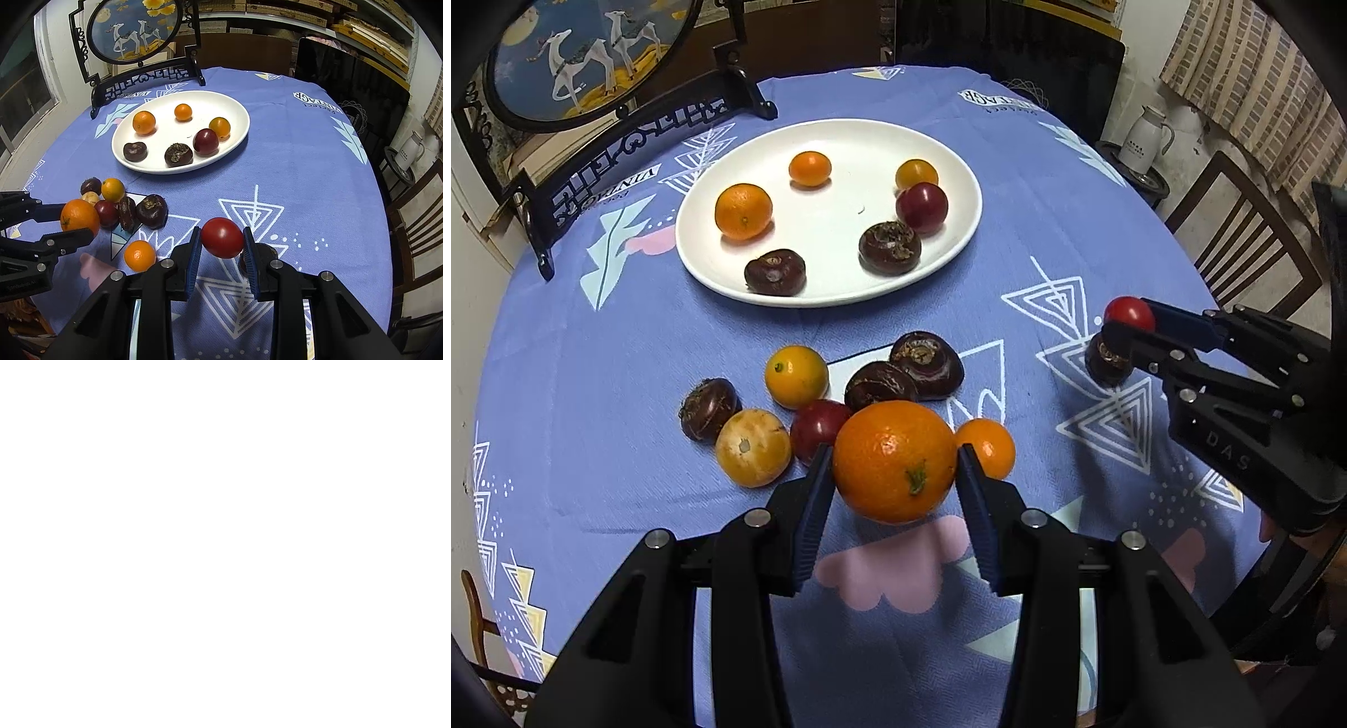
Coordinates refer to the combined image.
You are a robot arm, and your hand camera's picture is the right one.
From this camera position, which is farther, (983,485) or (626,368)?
(626,368)

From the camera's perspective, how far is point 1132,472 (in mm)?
188

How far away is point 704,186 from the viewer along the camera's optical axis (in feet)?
0.818

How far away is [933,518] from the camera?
0.582 feet

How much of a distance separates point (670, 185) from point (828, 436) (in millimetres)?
368

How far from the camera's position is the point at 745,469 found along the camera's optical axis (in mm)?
159

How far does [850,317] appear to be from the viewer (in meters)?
0.230

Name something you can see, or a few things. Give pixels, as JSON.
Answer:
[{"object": "water chestnut", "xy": [1109, 358]}, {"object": "white plate", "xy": [836, 291]}]

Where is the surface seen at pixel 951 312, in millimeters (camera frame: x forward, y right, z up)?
(236, 40, 38)

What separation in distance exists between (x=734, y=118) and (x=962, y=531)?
58.9cm

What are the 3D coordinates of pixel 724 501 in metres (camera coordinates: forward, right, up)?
(0.173, -0.099, -0.078)

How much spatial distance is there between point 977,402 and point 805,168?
239mm

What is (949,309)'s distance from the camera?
23.7 cm

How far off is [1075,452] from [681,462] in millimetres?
250

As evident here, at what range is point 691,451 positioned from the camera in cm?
18.5

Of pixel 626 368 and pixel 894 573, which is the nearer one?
pixel 894 573

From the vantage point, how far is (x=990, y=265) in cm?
25.7
